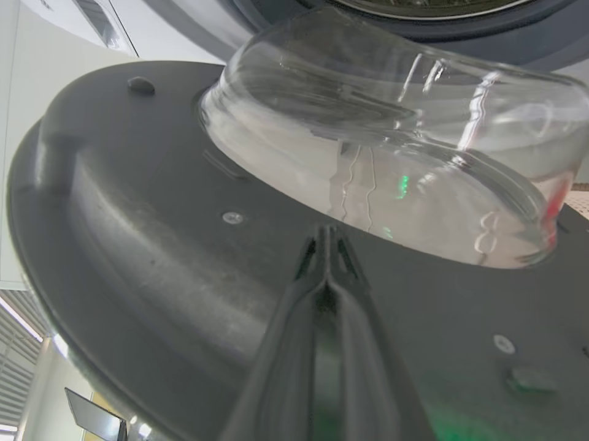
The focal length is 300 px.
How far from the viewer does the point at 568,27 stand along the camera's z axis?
219mm

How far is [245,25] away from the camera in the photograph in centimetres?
30.0

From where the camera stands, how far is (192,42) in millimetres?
340

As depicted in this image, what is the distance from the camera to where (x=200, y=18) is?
29.8 cm
